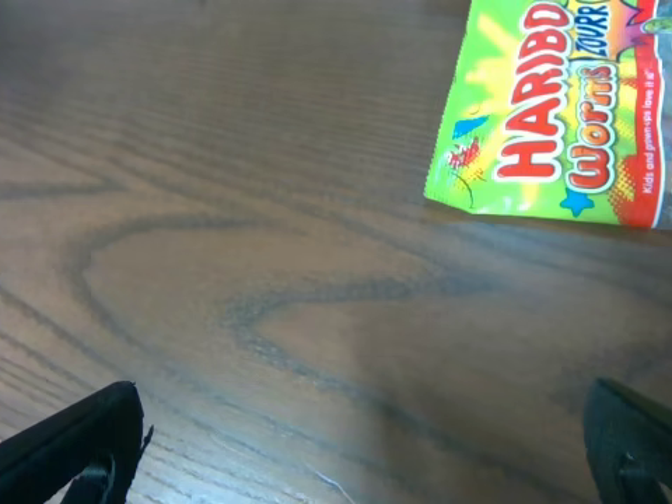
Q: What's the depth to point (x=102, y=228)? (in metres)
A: The distance from the camera to point (x=102, y=228) is 0.235 m.
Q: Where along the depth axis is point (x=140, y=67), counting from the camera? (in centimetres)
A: The distance from the camera to point (x=140, y=67) is 28.5 cm.
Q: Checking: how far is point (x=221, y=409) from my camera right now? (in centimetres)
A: Measured from the camera, point (x=221, y=409) is 18.2 cm away.
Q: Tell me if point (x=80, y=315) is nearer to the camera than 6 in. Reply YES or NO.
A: NO
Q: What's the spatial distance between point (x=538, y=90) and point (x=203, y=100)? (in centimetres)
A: A straight line from point (x=538, y=90) to point (x=203, y=100) would be 17.8 cm long.
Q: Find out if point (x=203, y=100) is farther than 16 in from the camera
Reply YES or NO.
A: NO
